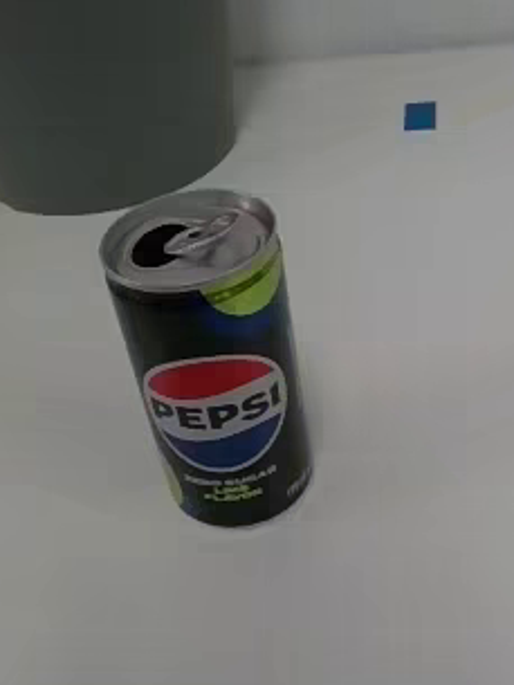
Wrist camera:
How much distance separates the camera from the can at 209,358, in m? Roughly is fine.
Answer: 0.25 m
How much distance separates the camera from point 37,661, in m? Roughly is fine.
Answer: 0.27 m
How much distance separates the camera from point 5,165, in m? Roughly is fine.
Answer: 0.48 m
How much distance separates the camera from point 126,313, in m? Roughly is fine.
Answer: 0.25 m
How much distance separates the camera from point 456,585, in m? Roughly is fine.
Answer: 0.27 m
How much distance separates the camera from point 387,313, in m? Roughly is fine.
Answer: 0.38 m
